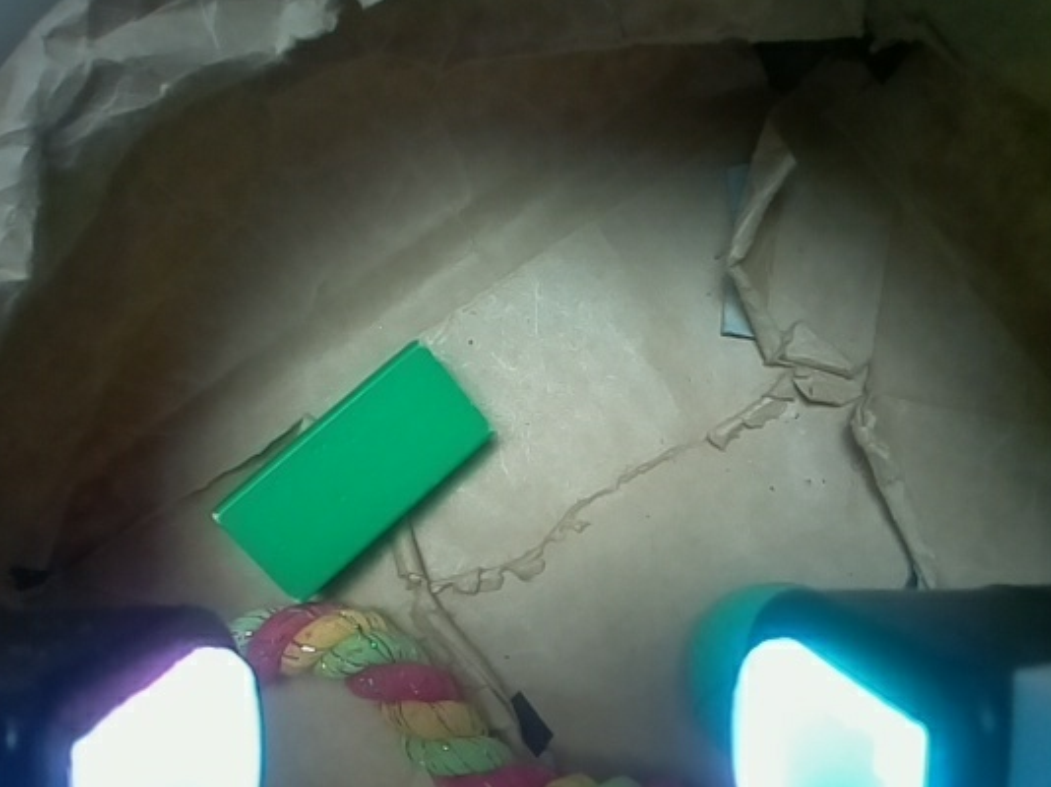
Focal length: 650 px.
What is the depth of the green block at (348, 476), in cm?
15.3
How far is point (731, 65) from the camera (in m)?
0.17
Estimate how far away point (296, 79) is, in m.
0.13
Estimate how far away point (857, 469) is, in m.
0.16
